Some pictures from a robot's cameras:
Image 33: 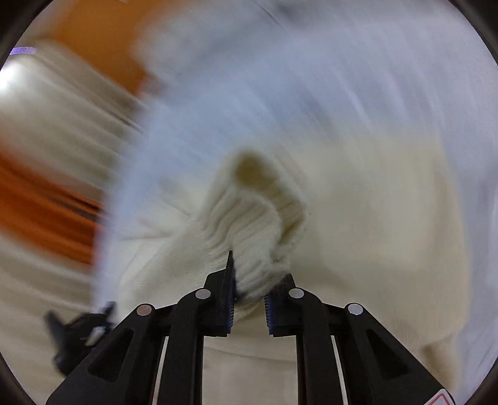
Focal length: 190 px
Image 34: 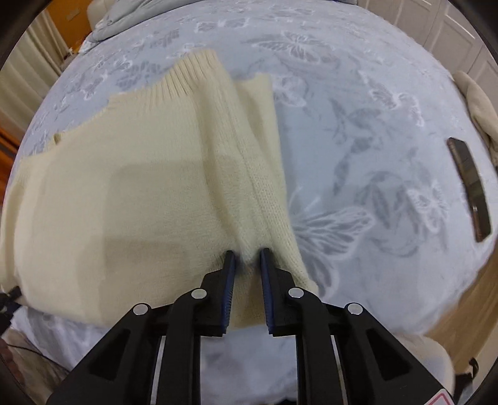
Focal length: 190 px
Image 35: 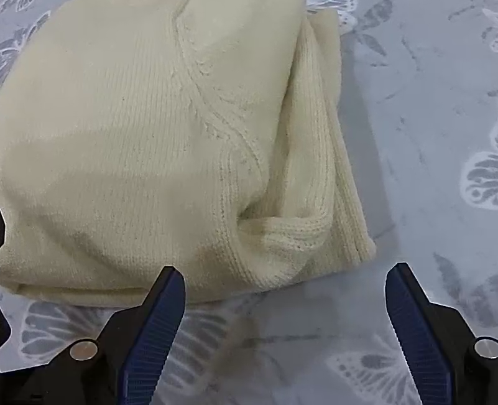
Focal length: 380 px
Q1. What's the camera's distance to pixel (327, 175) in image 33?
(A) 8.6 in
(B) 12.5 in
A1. A

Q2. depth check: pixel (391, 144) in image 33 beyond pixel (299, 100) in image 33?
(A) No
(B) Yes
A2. A

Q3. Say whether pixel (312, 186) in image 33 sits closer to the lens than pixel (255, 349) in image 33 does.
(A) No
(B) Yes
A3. A

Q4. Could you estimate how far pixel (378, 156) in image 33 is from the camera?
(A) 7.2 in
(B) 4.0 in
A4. A

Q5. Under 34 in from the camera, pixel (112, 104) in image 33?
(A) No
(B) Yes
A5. A

